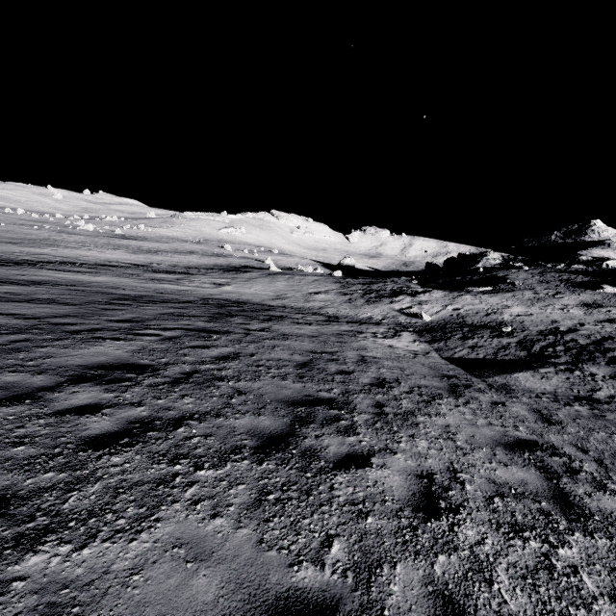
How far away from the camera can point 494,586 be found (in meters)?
2.79

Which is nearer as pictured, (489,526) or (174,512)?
(174,512)

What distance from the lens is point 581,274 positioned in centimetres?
3797

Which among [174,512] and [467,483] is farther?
[467,483]

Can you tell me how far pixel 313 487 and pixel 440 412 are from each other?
13.7 ft

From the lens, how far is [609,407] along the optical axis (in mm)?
9297

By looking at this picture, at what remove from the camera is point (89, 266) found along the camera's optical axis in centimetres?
2603

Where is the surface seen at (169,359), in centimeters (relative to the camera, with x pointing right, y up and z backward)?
(-332, -124, -740)

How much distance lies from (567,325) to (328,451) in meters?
21.4

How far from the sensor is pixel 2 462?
337 centimetres

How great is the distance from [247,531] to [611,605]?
343 cm

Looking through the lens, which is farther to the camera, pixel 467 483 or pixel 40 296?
pixel 40 296

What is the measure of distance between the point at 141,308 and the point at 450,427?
40.4 ft

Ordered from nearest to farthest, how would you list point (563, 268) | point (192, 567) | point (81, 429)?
1. point (192, 567)
2. point (81, 429)
3. point (563, 268)

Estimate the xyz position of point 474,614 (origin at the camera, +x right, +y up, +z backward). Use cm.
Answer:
(136, -250, -251)

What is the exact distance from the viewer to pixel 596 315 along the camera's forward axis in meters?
22.9

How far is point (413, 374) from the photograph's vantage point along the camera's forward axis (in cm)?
943

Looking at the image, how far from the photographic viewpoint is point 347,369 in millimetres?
8852

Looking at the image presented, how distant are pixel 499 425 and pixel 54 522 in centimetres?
750

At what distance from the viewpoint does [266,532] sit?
297 cm

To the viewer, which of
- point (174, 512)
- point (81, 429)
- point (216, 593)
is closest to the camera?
point (216, 593)

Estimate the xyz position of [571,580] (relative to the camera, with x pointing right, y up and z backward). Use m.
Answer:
(2.58, -2.68, -3.02)

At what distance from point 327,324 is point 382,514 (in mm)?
12759
